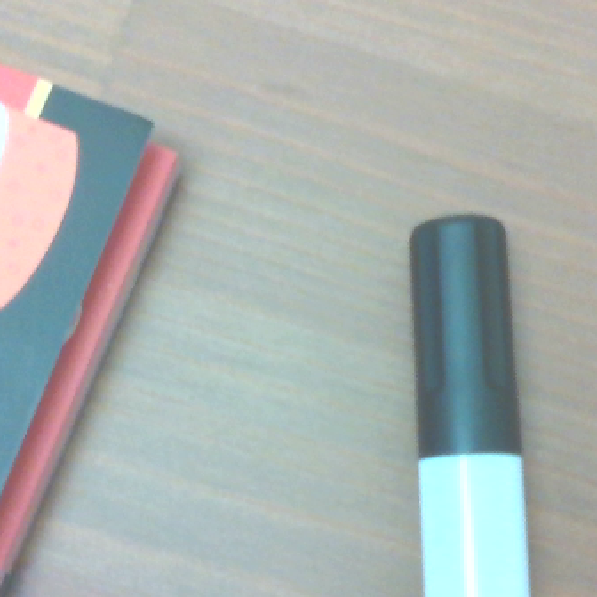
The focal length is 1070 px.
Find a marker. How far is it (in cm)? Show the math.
Position in the image: (473, 525)
Opposite edges: (422, 522), (525, 518)
Apparent size = sqrt((525 - 422)^2 + (522 - 518)^2) = 103 px
Physical size: about 1.4 cm
Distance = focal length * physical size / apparent size = 1070 * 1.4 / 103 = 14.5 cm
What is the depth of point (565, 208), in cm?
16.8
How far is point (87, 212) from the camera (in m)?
0.152
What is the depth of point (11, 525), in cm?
15.2
